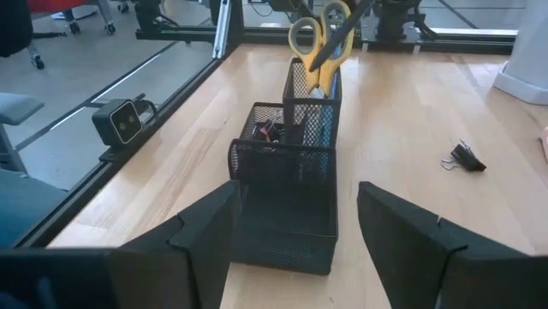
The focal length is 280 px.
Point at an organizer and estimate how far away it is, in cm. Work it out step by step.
Pixel: (314, 112)
Endpoints: (282, 99), (340, 106)
Span in pixels = sqrt((340 - 282)**2 + (106 - 99)**2) = 58 px
Actual span ~ 5.4 cm
Distance from the camera = focal length * actual span / span in pixels = 280 * 5.4 / 58 = 26.1 cm
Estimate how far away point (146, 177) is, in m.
0.314
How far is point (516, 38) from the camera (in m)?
0.433
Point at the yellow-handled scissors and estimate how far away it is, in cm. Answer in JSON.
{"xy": [318, 77], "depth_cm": 29.2}
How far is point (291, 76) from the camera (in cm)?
30.5
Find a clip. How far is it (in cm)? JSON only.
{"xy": [465, 160], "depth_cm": 30.9}
